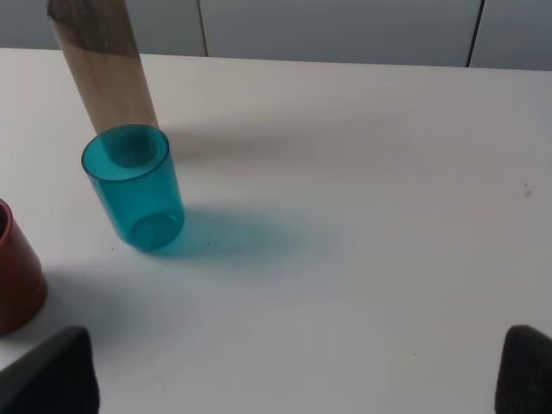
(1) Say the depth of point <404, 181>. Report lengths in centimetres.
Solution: 51.8 centimetres
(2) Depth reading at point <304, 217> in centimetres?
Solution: 49.0 centimetres
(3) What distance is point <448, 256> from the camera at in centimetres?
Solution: 45.8 centimetres
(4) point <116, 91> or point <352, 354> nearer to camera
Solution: Point <352, 354>
